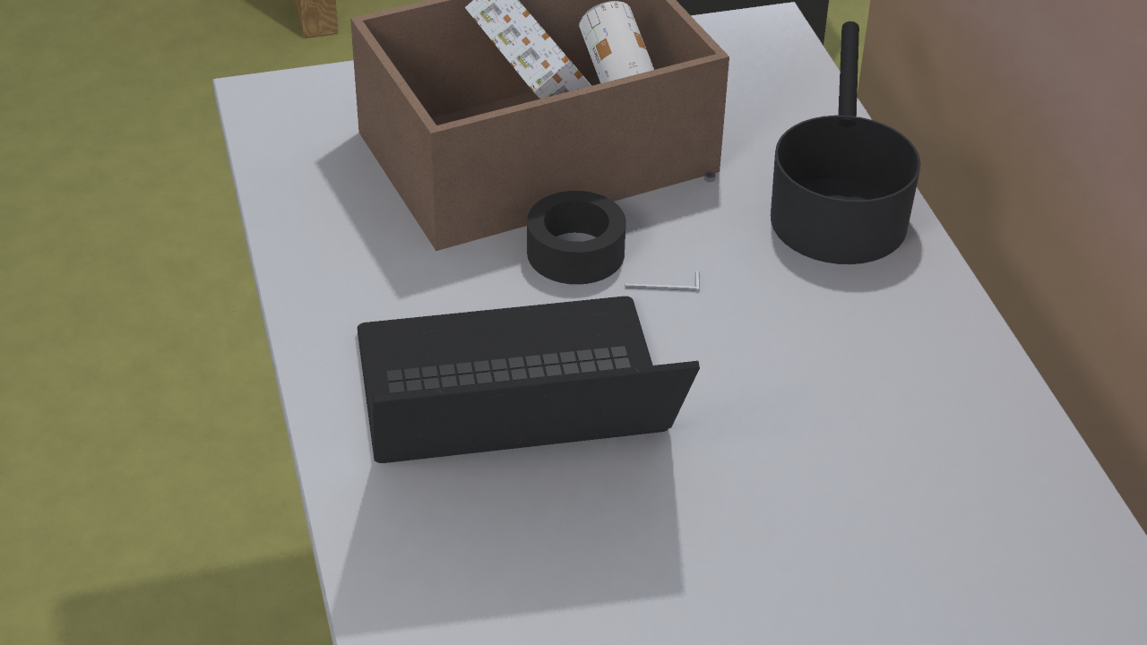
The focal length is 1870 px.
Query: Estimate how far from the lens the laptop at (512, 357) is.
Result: Roughly 204 centimeters.
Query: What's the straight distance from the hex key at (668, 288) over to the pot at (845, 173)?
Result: Estimated: 31 centimeters.
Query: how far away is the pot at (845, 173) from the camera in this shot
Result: I'd estimate 230 centimeters.
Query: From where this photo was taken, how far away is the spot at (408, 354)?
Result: Somewhere near 204 centimeters.
